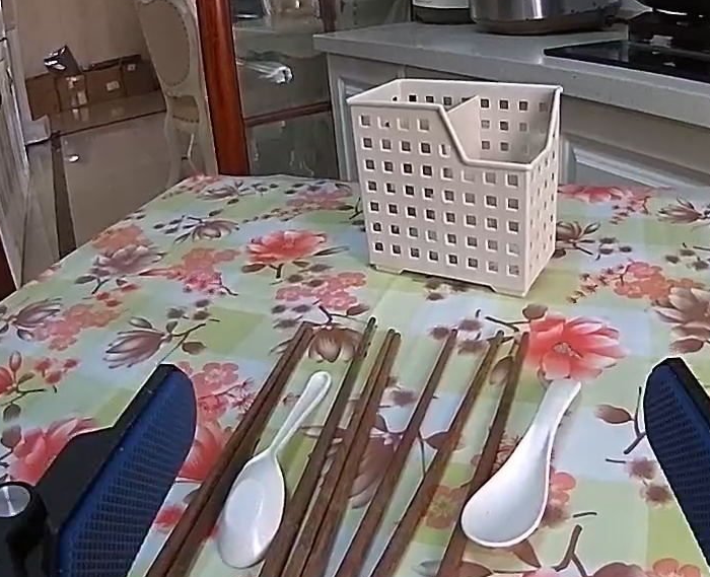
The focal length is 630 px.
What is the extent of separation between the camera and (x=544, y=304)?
45.7cm

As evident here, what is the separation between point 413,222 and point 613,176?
48.5 cm

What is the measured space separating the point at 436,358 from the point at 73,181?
3.535 metres

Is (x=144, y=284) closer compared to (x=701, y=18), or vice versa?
(x=144, y=284)

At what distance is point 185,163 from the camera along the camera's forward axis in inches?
118.71

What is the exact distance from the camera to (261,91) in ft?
5.507

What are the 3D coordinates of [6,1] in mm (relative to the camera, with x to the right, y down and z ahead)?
(-2958, -2223, 4197)

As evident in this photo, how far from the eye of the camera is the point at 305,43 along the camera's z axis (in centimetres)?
169.0

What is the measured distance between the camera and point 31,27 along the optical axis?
4.974 meters

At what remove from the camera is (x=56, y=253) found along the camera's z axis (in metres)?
2.501

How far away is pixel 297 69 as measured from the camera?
1.710 meters

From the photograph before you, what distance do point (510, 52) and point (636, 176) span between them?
0.340m

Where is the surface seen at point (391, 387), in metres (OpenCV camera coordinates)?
(0.022, 0.063, 0.395)

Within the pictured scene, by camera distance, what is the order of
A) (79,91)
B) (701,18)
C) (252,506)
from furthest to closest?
(79,91), (701,18), (252,506)

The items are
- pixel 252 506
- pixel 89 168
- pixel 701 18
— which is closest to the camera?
pixel 252 506

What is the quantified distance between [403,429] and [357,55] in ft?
3.819

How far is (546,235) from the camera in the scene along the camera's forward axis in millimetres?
485

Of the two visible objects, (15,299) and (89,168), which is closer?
(15,299)

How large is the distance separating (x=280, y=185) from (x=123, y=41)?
18.745 feet

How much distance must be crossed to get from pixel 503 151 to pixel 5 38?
3.733 m

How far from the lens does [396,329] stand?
45.3 cm

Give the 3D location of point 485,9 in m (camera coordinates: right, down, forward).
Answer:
(0.268, -0.582, 1.199)

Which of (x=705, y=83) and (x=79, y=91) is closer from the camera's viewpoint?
(x=705, y=83)
